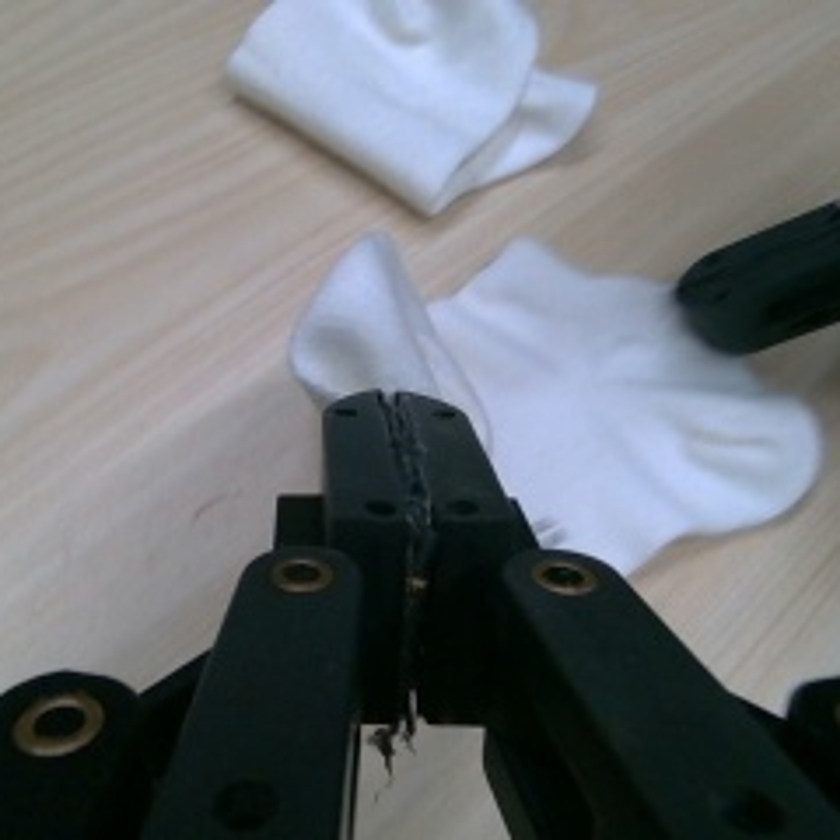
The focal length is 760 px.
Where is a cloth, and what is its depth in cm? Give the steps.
Pixel: (404, 78)
Edges: (260, 106), (589, 106)
Apparent size = 589 - 260 = 329 px
Real size ≈ 10.1 cm
Depth = focal length × real size / apparent size = 760 × 10.1 / 329 = 23.3 cm
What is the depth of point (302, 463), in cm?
17.9
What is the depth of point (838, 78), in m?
0.277
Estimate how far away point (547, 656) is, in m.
0.063
